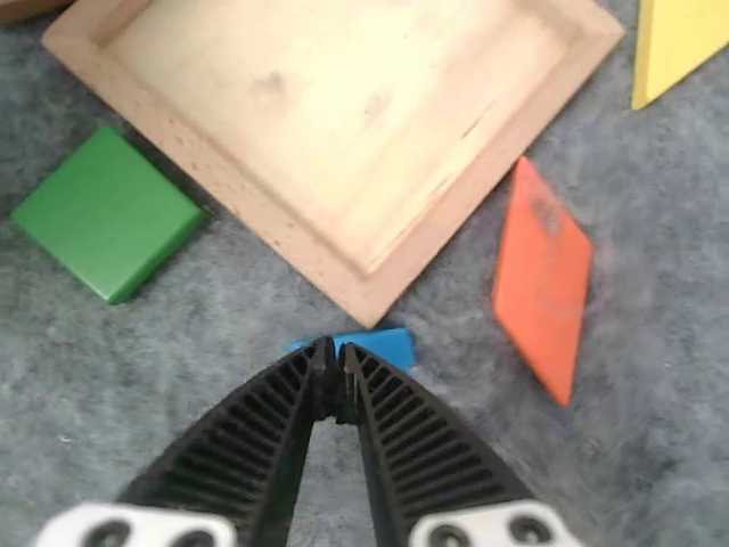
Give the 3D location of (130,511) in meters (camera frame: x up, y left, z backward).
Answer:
(-0.033, 0.035, -0.072)

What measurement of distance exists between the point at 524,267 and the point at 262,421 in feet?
0.291

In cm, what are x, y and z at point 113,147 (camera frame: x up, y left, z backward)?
(3.4, 7.2, -14.0)

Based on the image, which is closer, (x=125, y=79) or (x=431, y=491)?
(x=431, y=491)

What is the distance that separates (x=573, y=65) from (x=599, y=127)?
2.1 cm

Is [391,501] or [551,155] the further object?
[551,155]

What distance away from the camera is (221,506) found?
7.9 centimetres

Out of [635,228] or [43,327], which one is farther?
[635,228]

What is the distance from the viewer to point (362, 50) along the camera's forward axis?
0.516 ft

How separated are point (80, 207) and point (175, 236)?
26 mm

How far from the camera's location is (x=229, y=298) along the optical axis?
150 mm

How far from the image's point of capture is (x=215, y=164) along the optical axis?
14.3 cm

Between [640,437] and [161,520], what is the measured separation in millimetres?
143

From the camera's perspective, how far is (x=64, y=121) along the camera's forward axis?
0.148m

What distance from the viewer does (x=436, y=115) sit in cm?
15.9

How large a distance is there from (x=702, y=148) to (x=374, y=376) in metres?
0.136

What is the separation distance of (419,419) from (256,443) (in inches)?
1.23

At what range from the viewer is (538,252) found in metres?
0.150

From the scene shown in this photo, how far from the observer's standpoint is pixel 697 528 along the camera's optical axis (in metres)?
0.158

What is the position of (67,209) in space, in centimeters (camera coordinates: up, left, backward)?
(1.7, 8.3, -13.8)

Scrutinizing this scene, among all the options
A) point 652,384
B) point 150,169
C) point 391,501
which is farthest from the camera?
point 652,384

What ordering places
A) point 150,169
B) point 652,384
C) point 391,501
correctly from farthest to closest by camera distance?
point 652,384, point 150,169, point 391,501

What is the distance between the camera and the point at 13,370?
14.2cm
